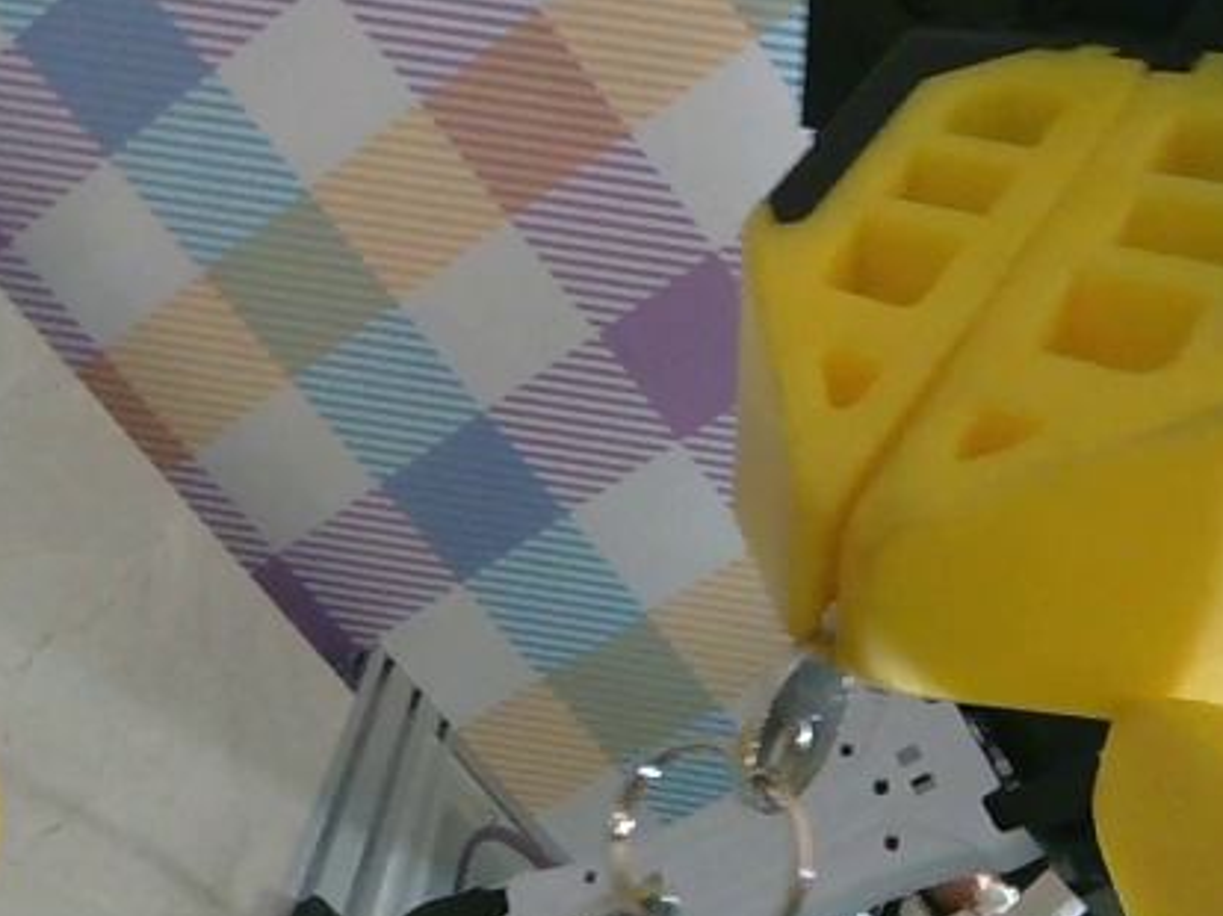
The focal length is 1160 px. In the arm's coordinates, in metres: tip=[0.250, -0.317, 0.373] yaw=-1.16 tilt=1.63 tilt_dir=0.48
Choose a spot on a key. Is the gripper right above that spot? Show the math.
Key: at (796, 731)
Spot straight below the gripper: (545, 764)
Offset right in the image ≈ 0.007 m
Offset up in the image ≈ -0.003 m
Image right, in the arm's axes = (cos(yaw), sin(yaw)) = (cos(-1.16), sin(-1.16)) = (0.399, -0.917)
Image up, in the arm's axes = (-sin(yaw), cos(yaw)) = (0.917, 0.399)
Move = offset right · image right + offset up · image up = 0.007 · (0.399, -0.917) + (-0.003) · (0.917, 0.399) = (0.000, -0.008) m
Target = tip + move = (0.250, -0.317) + (0.000, -0.008) = (0.250, -0.325) m
Distance to move = √(0.000² + (-0.008)²) = 0.008 m
Lined up (within 0.02 m)? 0.008 < 0.02, so yes
